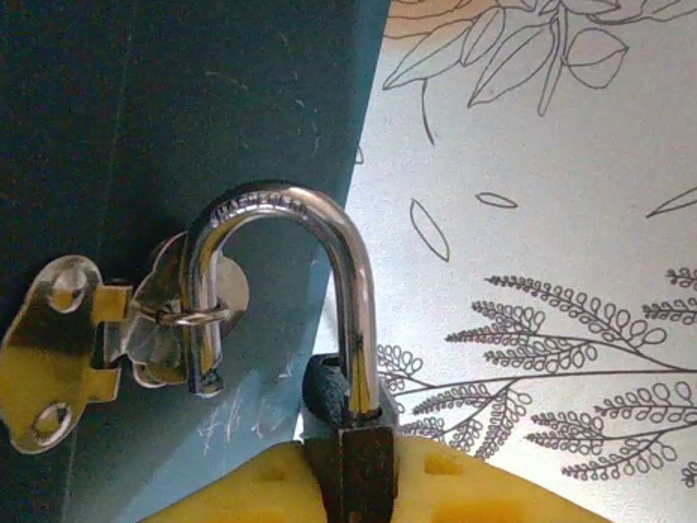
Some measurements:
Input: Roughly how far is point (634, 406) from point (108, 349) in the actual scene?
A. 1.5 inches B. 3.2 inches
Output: B
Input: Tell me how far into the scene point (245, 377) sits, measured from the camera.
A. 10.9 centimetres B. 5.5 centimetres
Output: A
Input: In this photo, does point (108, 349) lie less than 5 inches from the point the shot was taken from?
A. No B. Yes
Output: B
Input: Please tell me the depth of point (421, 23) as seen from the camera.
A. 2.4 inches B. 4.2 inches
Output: B
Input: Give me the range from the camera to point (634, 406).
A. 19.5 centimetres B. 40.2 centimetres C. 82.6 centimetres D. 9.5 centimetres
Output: D
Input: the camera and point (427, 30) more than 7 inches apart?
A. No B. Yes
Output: A
